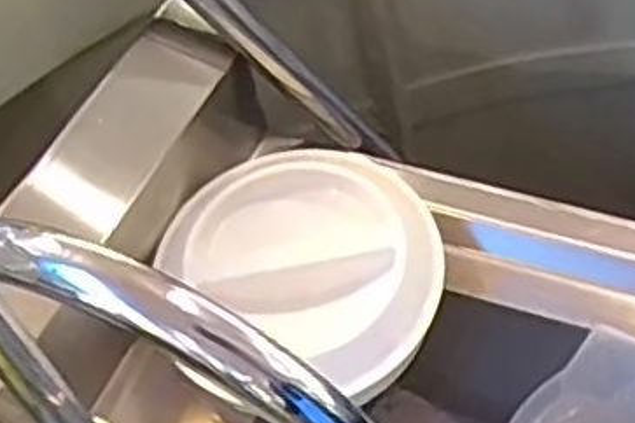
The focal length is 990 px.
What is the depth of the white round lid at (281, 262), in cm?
54.5
